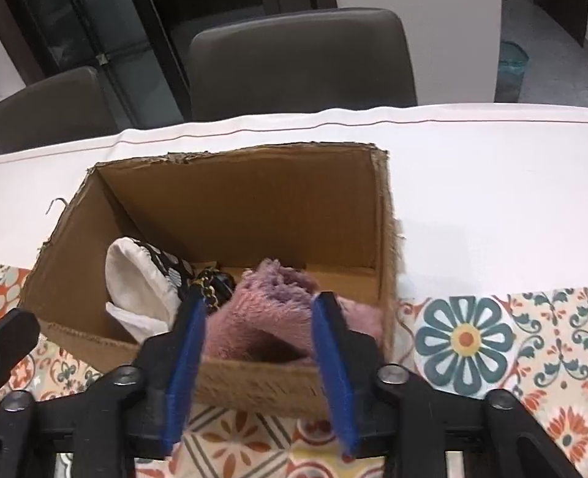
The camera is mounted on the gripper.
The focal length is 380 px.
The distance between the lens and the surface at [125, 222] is thirty-two centimetres.
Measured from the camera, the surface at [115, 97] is one hundred sixty-six centimetres away.
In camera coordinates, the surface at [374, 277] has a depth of thirty-three centimetres.
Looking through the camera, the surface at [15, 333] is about eleven centimetres away.
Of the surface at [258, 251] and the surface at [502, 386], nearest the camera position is the surface at [502, 386].
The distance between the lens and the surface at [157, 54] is one hundred forty centimetres.
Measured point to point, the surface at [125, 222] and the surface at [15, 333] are twenty-three centimetres apart.
